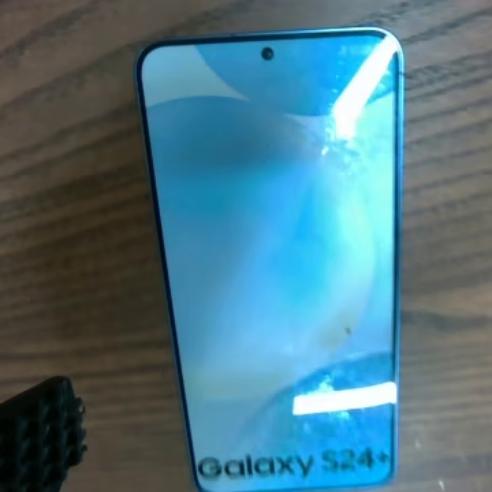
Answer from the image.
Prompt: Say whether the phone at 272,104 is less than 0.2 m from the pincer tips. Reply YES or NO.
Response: YES

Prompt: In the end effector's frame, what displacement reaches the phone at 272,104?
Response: left by 0.005 m, up by 0.053 m and forward by 0.059 m

